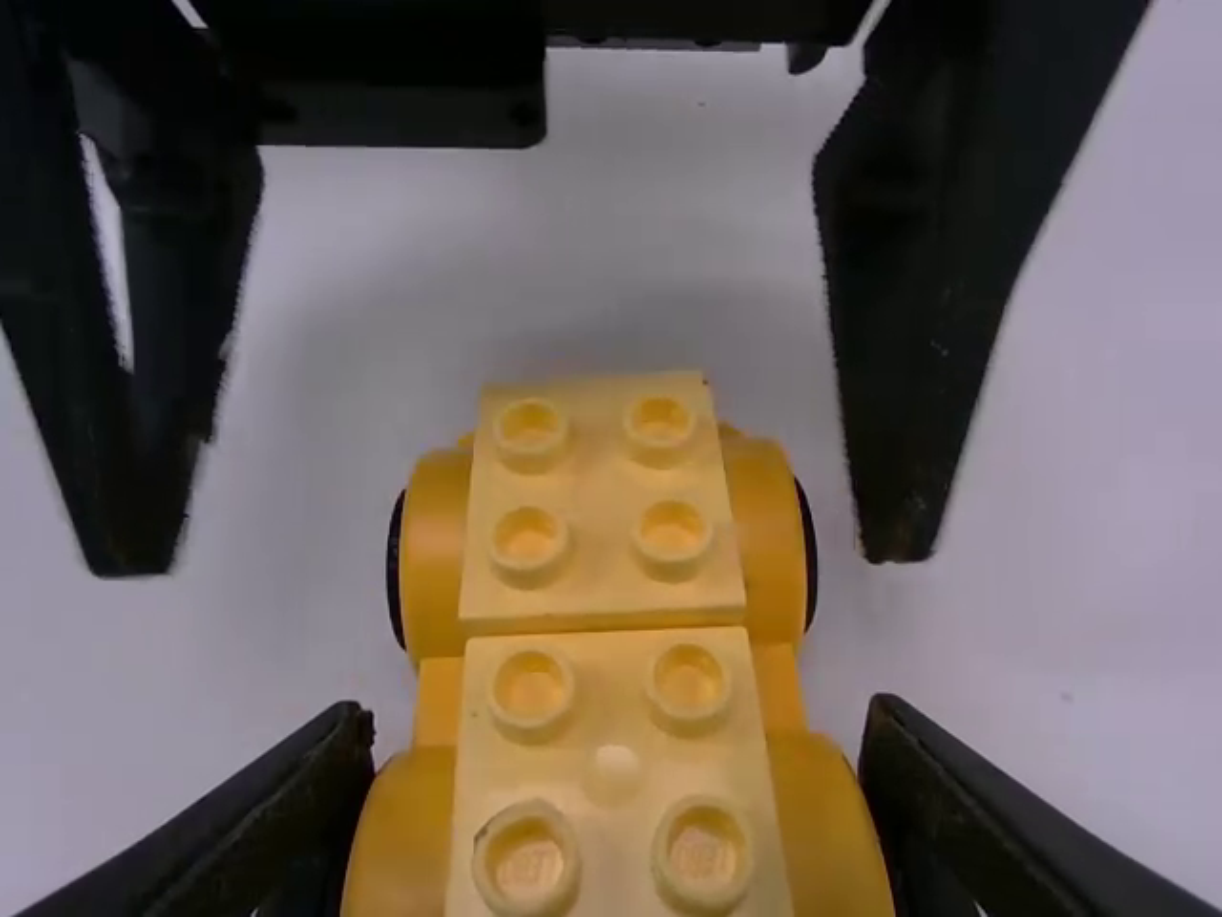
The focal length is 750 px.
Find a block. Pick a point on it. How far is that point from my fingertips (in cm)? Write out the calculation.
Where the fingertips would meet: pixel (618, 741), depth ≈ 9.5 cm
Block: pixel (613, 778), depth ≈ 7.2 cm
Ahead = object depth − fingertip depth = 7.2 − 9.5 = -2.3 cm
Right of the fingertips ≈ -0.1 cm
Down from the fingertips ≈ -0.5 cm
Distance = √(ahead² + right² + down²) = √((-2.3)² + (-0.1)² + (-0.5)²) = 2.4 cm
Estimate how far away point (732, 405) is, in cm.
16.0
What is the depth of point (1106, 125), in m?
0.232
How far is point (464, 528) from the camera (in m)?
0.091
